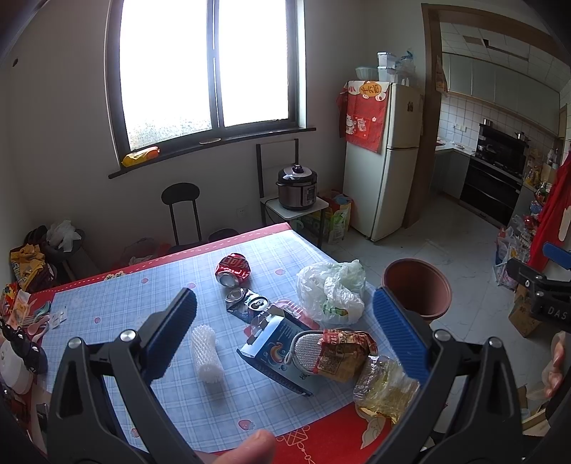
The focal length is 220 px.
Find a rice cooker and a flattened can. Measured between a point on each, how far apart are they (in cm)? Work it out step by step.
Rice cooker: pixel (297, 186), depth ~ 141.1 cm
Flattened can: pixel (249, 302), depth ~ 52.2 cm
Offset in the image plane ~ 49.1 cm
Depth offset = 141.1 - 52.2 = 88.9 cm
Total distance = sqrt(offset in the image plane**2 + depth offset**2) = sqrt(49.1**2 + 88.9**2) = 101.6 cm
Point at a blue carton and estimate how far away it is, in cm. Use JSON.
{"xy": [282, 352], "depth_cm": 36.7}
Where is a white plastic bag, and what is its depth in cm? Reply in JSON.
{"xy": [330, 291], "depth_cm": 46.7}
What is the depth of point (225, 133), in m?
1.455
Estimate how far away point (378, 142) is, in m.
1.460
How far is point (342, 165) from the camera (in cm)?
203.9
